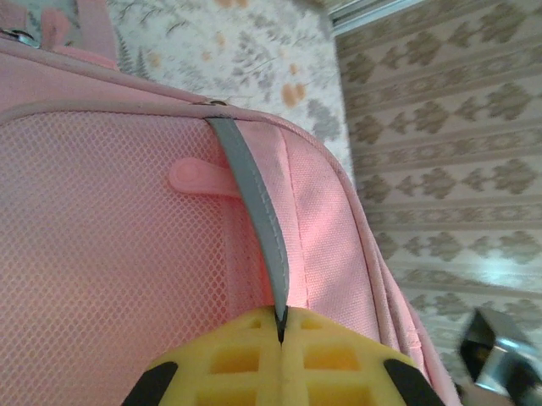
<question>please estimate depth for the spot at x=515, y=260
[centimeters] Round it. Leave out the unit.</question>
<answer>65</answer>
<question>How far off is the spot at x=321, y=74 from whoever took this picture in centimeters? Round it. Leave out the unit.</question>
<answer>65</answer>
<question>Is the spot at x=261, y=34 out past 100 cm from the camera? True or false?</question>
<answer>False.</answer>
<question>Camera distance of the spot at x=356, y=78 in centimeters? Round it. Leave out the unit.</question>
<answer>77</answer>
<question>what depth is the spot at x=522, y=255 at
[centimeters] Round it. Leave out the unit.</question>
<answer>64</answer>
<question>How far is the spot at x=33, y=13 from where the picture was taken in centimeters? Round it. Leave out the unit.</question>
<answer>26</answer>
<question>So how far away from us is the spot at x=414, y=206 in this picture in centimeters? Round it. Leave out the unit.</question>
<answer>75</answer>
